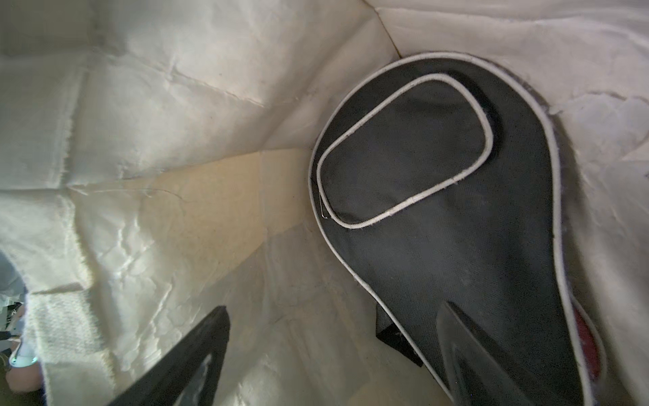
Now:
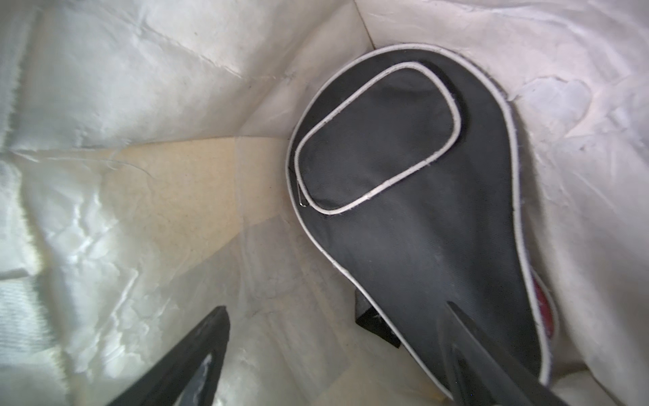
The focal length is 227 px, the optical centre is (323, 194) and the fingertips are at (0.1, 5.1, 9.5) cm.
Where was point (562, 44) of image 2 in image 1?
[621, 55]
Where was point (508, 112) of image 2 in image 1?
[549, 128]
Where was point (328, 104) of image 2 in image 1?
[351, 116]
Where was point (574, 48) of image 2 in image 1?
[636, 61]
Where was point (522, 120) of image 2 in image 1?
[567, 136]
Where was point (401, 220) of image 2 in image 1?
[426, 239]
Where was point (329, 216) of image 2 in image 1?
[350, 229]
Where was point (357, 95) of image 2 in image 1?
[380, 109]
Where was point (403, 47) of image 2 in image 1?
[431, 56]
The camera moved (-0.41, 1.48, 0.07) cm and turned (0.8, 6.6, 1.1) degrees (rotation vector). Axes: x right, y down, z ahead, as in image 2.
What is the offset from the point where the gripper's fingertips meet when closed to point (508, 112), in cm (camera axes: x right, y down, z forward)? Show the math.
Same point in image 1: (549, 128)
Lens distortion: small
Corrected for the turn = (549, 128) rotated by (-0.8, -6.6, -1.1) degrees = (500, 134)
Disparity in y = 134 - 112 = 22 px
Pixels from centre = 134 - 194 = -60 px
Depth = (focal length * move down - pixels from centre * move ahead) / disparity = (227 * 1.48 - (-60) * 0.07) / 22 = (335.96 - (-4.2)) / 22 = 340.16 / 22 = 15.5 cm
Right of the camera ~ 12.6 cm
Down from the camera ~ -5.2 cm
From the fingertips = (right, down, depth) - fingertips = (12.6, -5.2, 15.5) - (0.1, 5.1, 9.5) = (12.5, -10.3, 6.0) cm
Would closing now pinch that exact spot? no
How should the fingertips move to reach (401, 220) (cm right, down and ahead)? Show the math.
Same point in image 1: (426, 239)
Lens distortion: small, but non-square pixels can throw off triangulation
Estimated depth ~ 19.4 cm
Right of the camera = (x - centre x) * depth / focal length = (401 - 323) * 19.4 / 227 = 6.7 cm
Down from the camera = (y - centre y) * depth / focal length = (220 - 194) * 19.4 / 227 = 2.2 cm
From the fingertips = (right, down, depth) - fingertips = (6.7, 2.2, 19.4) - (0.1, 5.1, 9.5) = (6.6, -2.9, 9.9) cm
Would closing now pinch that exact spot? no
